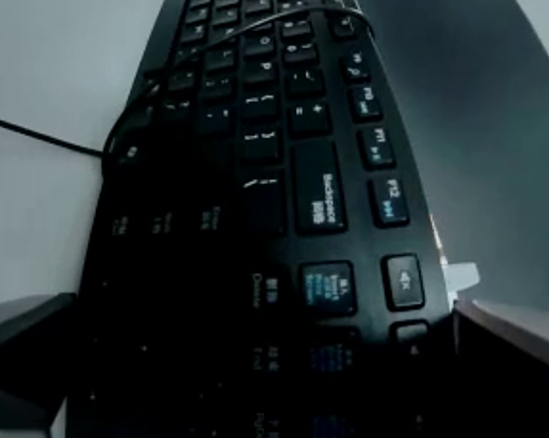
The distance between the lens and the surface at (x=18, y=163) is 8.9 centimeters.
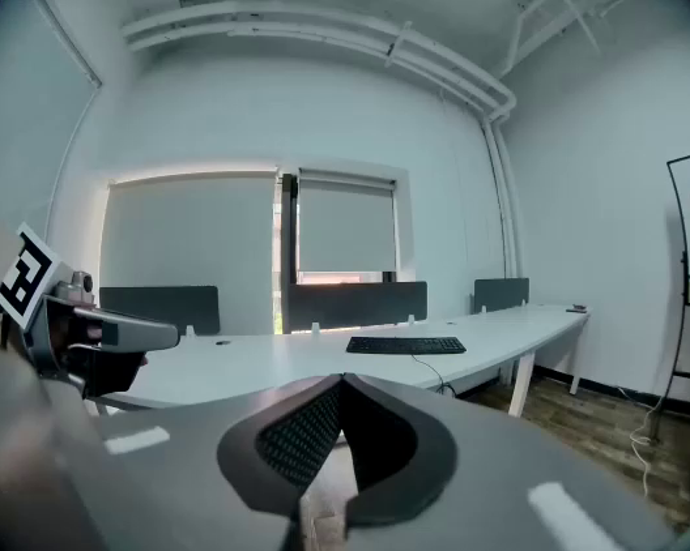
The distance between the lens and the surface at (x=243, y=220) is 106.9 centimeters.
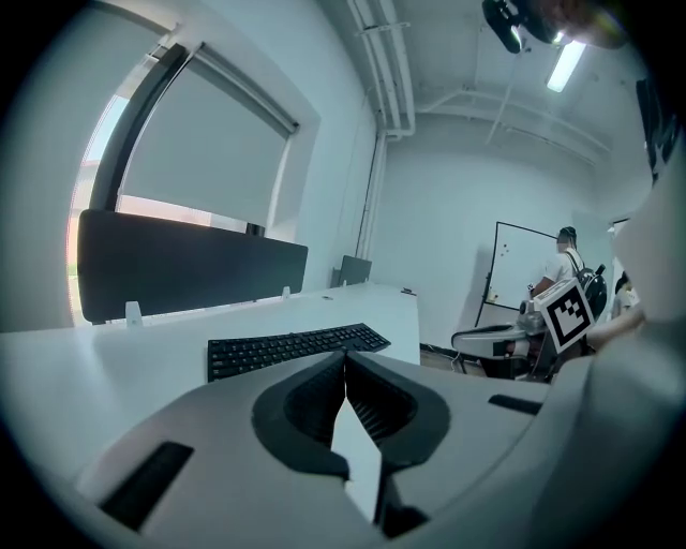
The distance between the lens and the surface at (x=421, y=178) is 179.2 centimeters.
